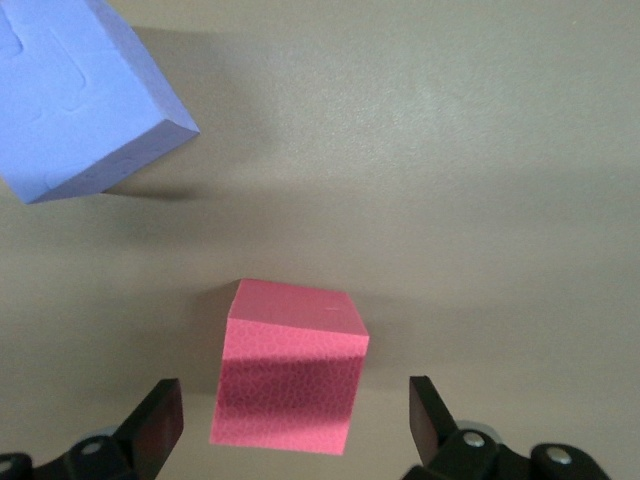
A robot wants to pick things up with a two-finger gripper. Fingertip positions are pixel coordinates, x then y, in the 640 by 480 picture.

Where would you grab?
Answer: [[205, 347], [367, 366]]

